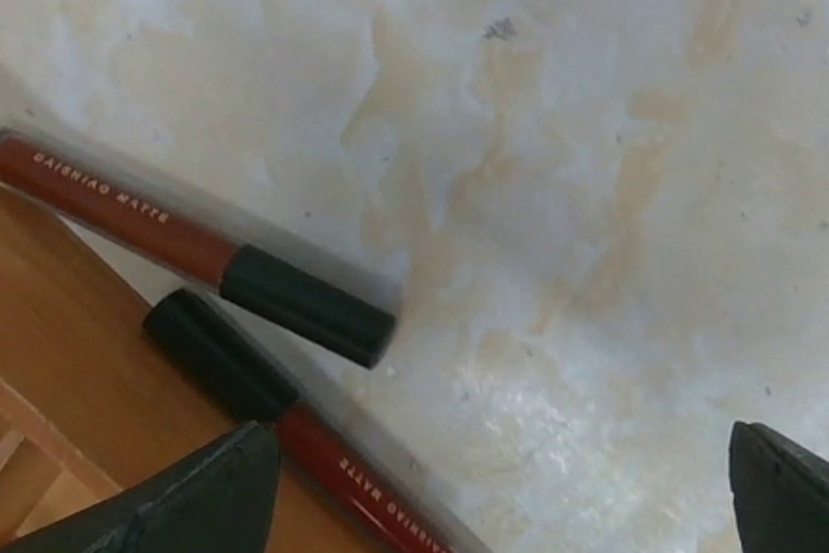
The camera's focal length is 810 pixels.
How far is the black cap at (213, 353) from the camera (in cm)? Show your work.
Real size ≈ 3.8 cm
Edges: (157, 303), (281, 414)
Size in the image = √((281 − 157)² + (414 − 303)²) = 166 px
Depth = focal length × real size / size in the image = 810 × 3.8 / 166 = 18.5 cm
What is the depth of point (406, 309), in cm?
18.6
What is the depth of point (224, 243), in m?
0.18
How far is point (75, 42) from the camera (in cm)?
18.2
